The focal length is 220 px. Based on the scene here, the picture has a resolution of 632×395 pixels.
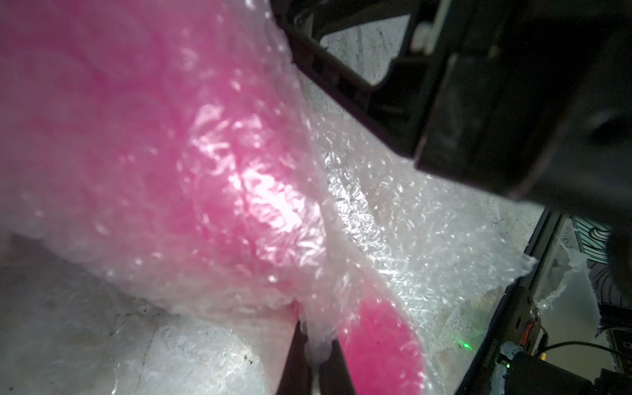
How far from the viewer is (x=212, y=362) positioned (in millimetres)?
127

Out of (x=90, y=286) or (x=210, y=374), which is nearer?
(x=90, y=286)

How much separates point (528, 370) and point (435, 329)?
0.363 feet

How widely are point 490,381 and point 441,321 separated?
0.279 ft

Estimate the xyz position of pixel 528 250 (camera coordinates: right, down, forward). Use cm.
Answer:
(28.8, 6.3, 29.4)

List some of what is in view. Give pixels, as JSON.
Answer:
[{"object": "magenta plastic goblet", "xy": [144, 144]}, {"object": "clear bubble-wrap sleeve", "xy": [393, 211]}]

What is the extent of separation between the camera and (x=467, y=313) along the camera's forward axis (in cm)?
23.5

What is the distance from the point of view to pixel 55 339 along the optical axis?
0.327 feet

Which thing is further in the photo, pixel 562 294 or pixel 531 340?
pixel 562 294

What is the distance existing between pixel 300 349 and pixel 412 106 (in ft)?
0.264

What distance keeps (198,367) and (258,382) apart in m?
0.038

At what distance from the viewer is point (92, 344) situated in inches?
4.13

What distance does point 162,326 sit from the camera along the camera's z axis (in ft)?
0.384

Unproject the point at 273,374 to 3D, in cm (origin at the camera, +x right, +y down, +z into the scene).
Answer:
(-2.4, 10.3, 14.0)

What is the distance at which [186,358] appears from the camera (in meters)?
0.122

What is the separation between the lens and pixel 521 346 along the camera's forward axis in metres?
0.250

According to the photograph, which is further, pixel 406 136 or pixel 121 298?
pixel 121 298

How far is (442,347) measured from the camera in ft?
0.708
